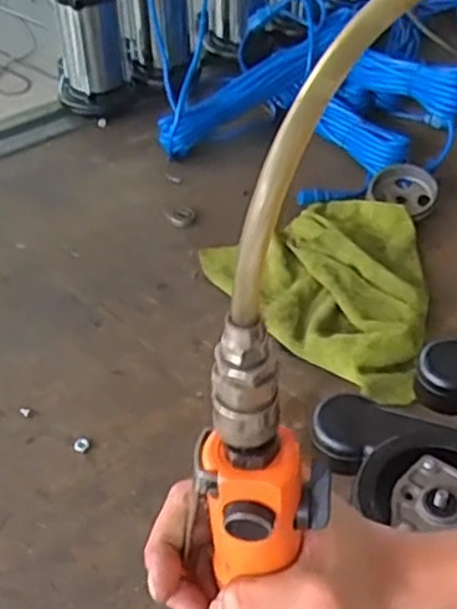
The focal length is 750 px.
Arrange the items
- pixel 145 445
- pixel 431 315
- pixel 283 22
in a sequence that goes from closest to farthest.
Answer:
1. pixel 145 445
2. pixel 431 315
3. pixel 283 22

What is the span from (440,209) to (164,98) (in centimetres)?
49.3

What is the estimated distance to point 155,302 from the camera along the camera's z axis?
3.013 ft

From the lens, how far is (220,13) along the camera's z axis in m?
1.372

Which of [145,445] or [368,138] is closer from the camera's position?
[145,445]

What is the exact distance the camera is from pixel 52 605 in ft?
2.043

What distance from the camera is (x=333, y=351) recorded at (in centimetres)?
80.1

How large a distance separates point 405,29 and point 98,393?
0.909m

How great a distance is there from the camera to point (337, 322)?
0.879 meters

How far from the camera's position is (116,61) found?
1232 millimetres

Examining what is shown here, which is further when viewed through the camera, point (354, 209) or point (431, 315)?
point (354, 209)

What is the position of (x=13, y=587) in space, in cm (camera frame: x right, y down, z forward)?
(-18.8, 24.6, 63.5)

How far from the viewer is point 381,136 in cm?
108.3

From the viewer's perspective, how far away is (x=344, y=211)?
1021mm

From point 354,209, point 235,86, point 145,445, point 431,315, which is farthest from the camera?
point 235,86

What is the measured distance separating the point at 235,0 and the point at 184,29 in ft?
0.460

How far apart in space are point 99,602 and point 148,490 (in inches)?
4.65

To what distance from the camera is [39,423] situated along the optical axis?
77.4 centimetres

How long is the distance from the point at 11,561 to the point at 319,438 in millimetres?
317

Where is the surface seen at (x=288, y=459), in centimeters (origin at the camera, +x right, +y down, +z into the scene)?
(2.1, 5.5, 26.4)

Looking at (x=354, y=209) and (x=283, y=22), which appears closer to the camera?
(x=354, y=209)

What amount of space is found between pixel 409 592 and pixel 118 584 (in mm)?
381

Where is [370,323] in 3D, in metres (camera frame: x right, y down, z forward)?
(0.158, 0.022, 0.840)
